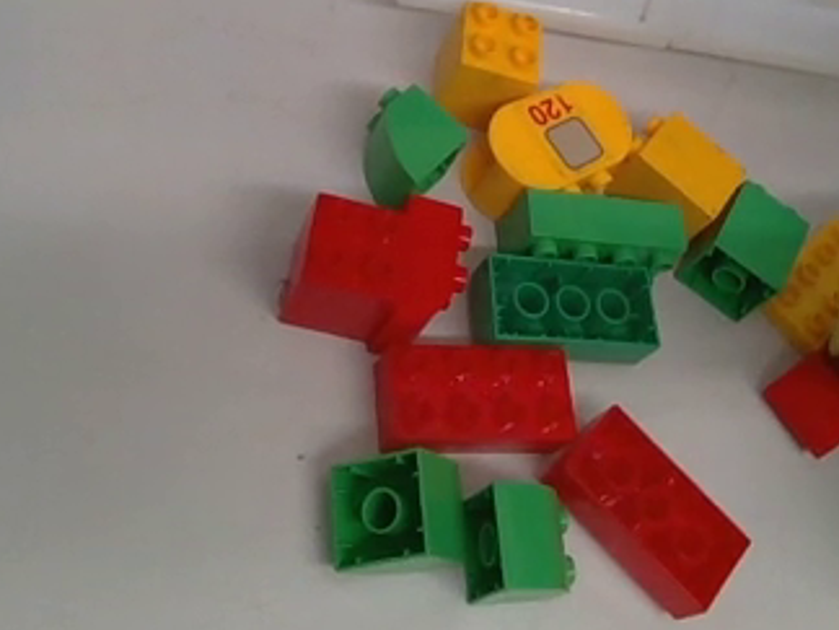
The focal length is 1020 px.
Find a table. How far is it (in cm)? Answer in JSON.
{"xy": [97, 149], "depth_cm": 35.1}
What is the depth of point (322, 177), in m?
0.38
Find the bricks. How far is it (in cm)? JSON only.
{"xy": [565, 304], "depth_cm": 36.6}
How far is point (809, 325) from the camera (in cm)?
40.6
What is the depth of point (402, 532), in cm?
30.3
